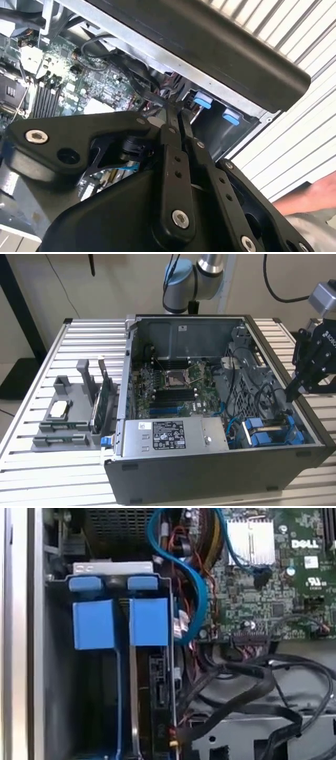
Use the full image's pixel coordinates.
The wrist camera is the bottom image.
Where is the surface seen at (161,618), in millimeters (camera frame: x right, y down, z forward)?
(-3, -8, 208)

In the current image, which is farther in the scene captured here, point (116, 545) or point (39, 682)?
point (116, 545)

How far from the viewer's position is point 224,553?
1.166 feet

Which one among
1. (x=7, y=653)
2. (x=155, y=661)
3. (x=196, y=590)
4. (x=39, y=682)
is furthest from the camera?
(x=7, y=653)

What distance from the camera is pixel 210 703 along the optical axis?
1.108 feet

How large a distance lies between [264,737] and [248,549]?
0.580 ft

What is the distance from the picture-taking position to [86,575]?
0.21 m

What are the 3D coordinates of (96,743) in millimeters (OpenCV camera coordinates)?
(-60, 91, 312)

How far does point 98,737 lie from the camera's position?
32.8 centimetres

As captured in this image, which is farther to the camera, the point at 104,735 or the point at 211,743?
the point at 104,735

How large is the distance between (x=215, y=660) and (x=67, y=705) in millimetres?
150

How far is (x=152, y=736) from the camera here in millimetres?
203

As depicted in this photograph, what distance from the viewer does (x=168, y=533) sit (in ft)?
1.08

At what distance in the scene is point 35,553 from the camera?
19.8cm

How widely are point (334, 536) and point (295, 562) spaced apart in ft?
0.15

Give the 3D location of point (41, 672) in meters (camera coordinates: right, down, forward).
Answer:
(-0.063, 0.019, 0.190)

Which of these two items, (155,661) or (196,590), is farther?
(196,590)

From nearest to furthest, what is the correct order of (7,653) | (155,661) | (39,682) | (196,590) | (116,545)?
1. (39,682)
2. (155,661)
3. (196,590)
4. (116,545)
5. (7,653)

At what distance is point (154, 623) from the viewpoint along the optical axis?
0.21 m

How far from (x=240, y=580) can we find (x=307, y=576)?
2.53 inches

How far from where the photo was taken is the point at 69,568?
22.6 centimetres

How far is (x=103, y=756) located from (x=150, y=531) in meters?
0.15

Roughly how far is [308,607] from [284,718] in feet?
0.44
